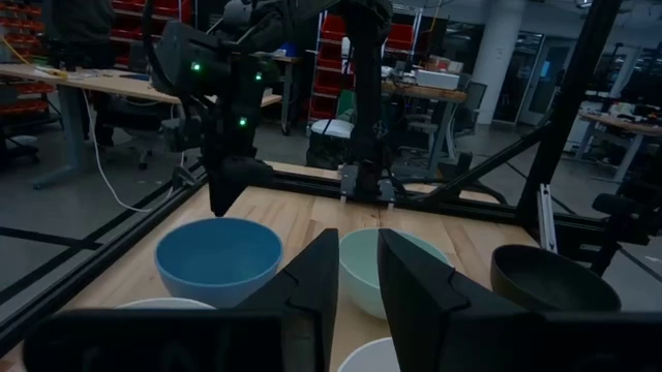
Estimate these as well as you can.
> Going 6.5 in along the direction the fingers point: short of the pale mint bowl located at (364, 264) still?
Yes
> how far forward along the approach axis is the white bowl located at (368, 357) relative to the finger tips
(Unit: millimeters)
To be level with the white bowl located at (368, 357), the gripper must still advance 133 mm.
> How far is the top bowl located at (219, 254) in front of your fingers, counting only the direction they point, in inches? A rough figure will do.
Only counting the approach direction, the top bowl located at (219, 254) is forward of the fingertip plane by 12 in.
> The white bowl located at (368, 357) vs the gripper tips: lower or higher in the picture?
The white bowl located at (368, 357) is lower in the picture.
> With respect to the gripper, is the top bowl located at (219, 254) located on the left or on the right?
Aligning the TCP with the top bowl located at (219, 254) requires a shift to the left.
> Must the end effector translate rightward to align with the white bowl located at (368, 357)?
Yes
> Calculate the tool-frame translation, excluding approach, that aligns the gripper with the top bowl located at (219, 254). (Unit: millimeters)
To line the gripper up with the top bowl located at (219, 254) in its own frame, it should move 173 mm to the left and 194 mm down.
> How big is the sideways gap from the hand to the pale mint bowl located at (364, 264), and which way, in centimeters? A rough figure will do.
The lateral move that lines the hand up with the pale mint bowl located at (364, 264) is 3 cm to the right.
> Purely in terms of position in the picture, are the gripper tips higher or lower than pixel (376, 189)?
The gripper tips are lower in the picture.
